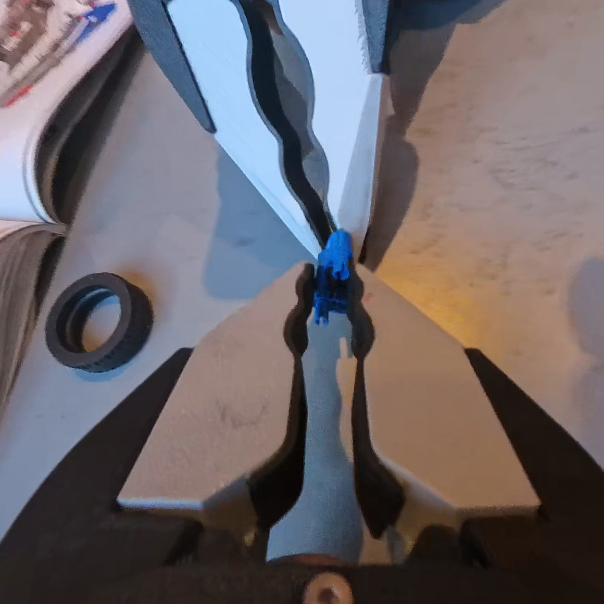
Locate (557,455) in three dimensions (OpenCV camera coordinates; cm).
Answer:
(4.4, 2.6, 6.8)

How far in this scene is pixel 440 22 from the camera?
0.669 ft

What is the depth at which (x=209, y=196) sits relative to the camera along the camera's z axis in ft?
0.68

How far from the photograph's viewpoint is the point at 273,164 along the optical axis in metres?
0.15

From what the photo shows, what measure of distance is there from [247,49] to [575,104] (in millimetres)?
135

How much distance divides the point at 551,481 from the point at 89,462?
0.249 feet

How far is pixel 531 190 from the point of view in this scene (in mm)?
161

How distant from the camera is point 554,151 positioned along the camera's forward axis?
0.537 ft

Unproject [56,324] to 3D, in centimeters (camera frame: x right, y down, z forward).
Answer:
(-10.4, 1.0, 18.9)

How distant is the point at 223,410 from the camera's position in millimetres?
81

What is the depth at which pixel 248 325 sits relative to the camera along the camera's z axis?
10.3 cm

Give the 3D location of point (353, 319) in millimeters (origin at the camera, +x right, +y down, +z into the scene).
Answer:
(18, 6, 136)

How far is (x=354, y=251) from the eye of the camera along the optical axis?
0.15 metres

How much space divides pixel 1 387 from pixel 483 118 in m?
0.24

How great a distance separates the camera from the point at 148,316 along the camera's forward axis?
0.618 ft
